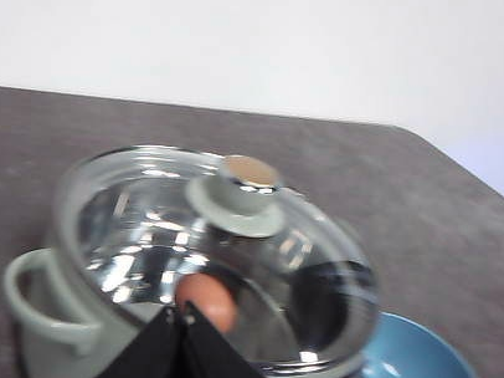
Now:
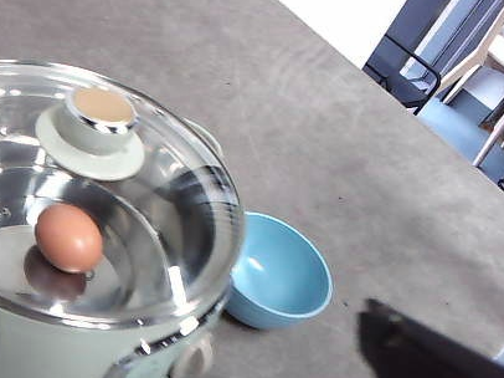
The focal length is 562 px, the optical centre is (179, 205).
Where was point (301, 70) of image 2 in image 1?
[444, 197]
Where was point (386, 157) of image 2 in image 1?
out of view
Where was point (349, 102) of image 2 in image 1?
[500, 232]
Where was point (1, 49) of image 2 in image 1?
hidden
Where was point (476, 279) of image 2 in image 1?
out of view
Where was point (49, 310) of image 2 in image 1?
hidden
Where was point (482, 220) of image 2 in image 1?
out of view
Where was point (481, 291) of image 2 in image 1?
out of view
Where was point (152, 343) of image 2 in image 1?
out of view
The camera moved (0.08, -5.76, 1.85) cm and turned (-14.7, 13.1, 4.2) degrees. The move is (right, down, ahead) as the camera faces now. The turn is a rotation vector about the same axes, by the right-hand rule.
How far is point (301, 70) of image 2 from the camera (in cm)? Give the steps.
Same point in image 1: (444, 197)
Lens distortion: small
Without the rotation = (444, 197) rotated by (14.7, -13.1, -4.2) degrees = (300, 40)
Disparity in y = 40 − 70 = -30 px
Pixels from centre = 40 − 205 = -165 px
Depth = (focal length × move down − pixels from centre × move ahead) ÷ disparity = (562 × (-5.76) − (-165) × 1.85) ÷ (-30) = (-3237.12 − (-305.25)) ÷ (-30) = -2931.87 ÷ (-30) = 97.7 cm
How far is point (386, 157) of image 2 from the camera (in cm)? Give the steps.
Same point in image 1: out of view, so can't triangulate
Depth ≈ 85.8 cm
